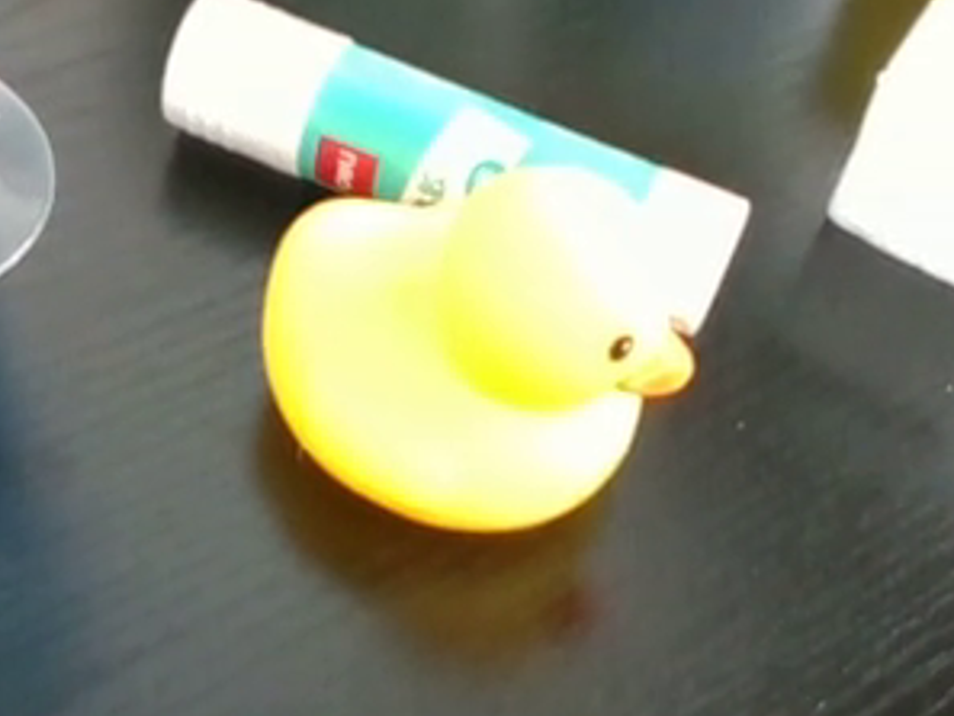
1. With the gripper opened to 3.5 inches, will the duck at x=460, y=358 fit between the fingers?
yes
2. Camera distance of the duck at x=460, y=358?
9.5 inches
